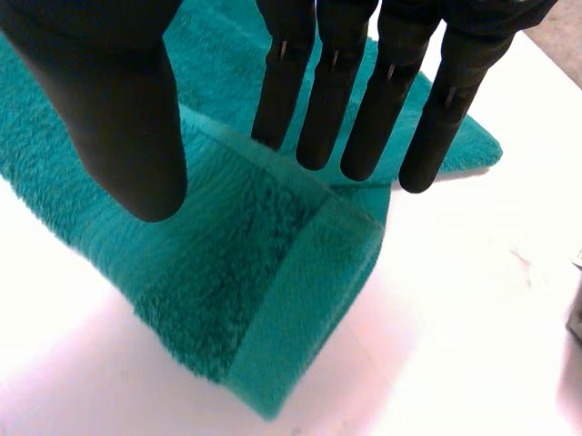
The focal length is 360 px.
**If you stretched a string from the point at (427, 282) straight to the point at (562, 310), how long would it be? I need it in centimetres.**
11.4 centimetres

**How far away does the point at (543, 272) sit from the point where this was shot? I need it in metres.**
0.262 metres

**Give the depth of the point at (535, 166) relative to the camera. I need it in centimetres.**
33.4 centimetres

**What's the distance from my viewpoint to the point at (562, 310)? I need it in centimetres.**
25.0 centimetres

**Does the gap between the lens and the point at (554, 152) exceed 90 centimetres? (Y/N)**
N

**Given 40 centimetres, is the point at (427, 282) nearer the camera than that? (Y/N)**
Y

